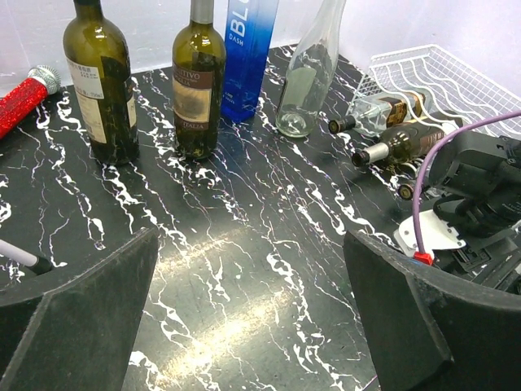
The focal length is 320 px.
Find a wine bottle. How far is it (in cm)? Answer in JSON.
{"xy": [409, 140], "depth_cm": 58.9}
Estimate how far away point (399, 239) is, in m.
0.427
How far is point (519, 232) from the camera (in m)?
0.571
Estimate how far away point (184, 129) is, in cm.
50.3
